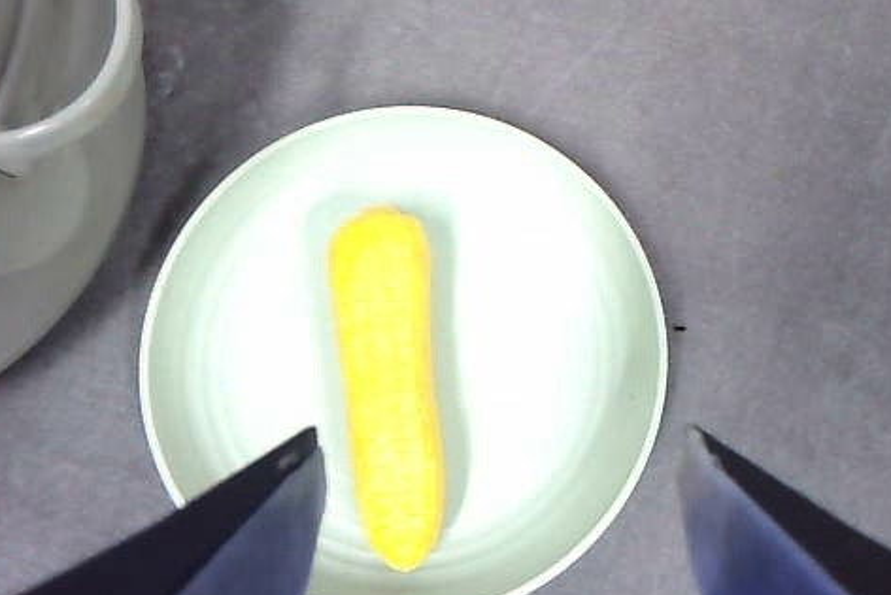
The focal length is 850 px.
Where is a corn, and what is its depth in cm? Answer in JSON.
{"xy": [380, 250], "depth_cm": 32.3}
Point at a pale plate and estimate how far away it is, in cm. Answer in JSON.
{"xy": [548, 314], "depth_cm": 35.5}
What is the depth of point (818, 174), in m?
0.381
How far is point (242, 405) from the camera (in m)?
0.342
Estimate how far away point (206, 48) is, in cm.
38.5
